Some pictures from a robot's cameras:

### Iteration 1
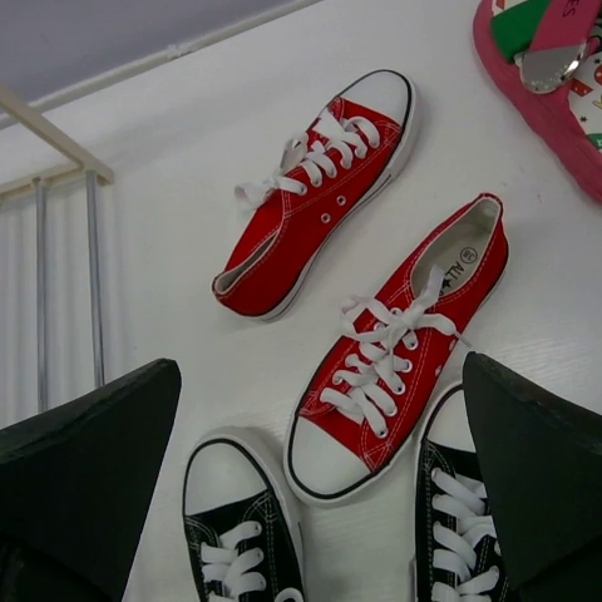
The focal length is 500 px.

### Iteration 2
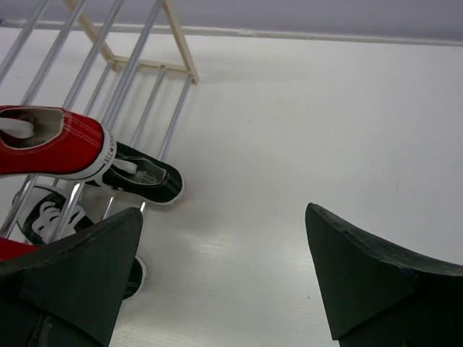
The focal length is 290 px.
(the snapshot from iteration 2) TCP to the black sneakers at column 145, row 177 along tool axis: 17.2cm
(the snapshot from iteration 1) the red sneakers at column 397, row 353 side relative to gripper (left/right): Right
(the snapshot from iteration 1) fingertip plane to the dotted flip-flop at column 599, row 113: 26.3cm
